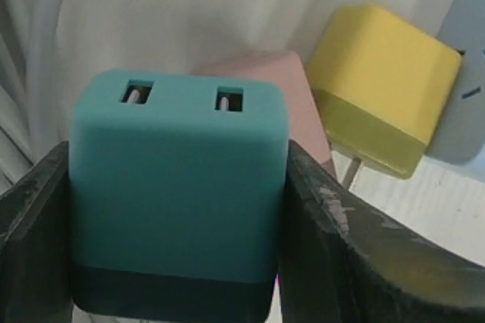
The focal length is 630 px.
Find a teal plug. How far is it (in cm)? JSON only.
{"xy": [178, 138], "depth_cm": 10.9}
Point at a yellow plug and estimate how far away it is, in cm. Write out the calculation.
Location: (382, 67)
Edges: (344, 148), (409, 25)
Span in pixels = √((409 − 344)² + (148 − 25)²) = 139 px
True span ≈ 4.3 cm
Depth = focal length × true span / span in pixels = 630 × 4.3 / 139 = 19.5 cm
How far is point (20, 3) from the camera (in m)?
0.185
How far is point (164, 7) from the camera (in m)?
0.201
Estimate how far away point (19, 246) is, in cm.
8.6
